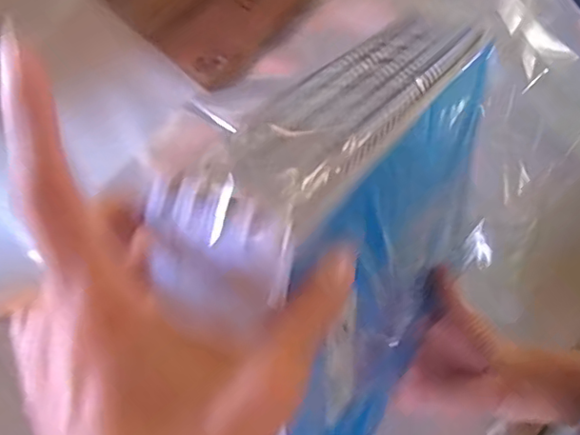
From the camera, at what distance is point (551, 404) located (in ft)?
1.279

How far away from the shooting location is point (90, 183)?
60.7 cm

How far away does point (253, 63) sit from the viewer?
621 millimetres

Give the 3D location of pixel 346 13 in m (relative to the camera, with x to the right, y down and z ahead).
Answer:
(0.061, -0.209, 0.596)

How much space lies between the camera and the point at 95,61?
682 mm

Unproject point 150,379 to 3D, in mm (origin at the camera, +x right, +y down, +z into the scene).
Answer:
(-37, 46, 187)

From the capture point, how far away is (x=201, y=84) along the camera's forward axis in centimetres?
62.9

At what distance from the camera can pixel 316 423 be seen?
276mm

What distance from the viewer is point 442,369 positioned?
16.48 inches

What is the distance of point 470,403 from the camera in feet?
1.343

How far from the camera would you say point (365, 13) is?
586 mm

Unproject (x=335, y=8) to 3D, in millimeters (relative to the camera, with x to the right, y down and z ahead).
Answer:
(51, -217, 603)
